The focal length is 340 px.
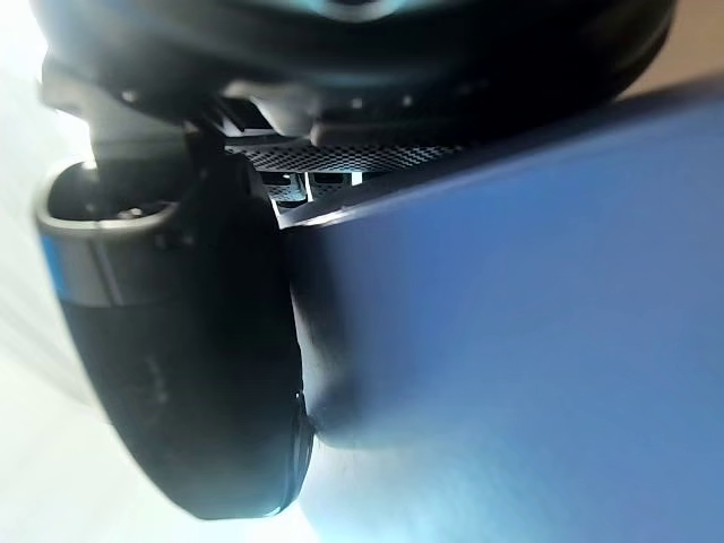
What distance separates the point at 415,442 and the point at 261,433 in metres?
0.034

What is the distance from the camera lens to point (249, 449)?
0.213 ft

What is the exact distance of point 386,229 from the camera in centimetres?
6.2

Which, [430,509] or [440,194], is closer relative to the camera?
[440,194]

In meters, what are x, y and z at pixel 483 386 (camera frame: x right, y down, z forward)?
(0.021, 0.020, 0.063)

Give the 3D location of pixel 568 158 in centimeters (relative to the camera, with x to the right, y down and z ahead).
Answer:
(2.6, -1.5, 4.5)

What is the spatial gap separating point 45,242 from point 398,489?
0.088 m

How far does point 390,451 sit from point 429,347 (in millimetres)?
32

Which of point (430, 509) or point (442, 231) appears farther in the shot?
point (430, 509)

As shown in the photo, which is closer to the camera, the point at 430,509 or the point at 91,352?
the point at 91,352

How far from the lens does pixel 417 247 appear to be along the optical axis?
0.062 meters

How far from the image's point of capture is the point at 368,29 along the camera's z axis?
44mm

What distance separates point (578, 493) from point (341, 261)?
0.059 m

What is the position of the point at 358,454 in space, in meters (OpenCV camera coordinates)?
(-0.003, 0.046, 0.088)

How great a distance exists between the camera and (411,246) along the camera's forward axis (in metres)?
0.062

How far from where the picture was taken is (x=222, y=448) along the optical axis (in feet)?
0.206

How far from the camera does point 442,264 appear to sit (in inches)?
2.39

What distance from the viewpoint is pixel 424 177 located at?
0.063m

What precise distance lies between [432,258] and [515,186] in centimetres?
1.8

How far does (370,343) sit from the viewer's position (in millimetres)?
72
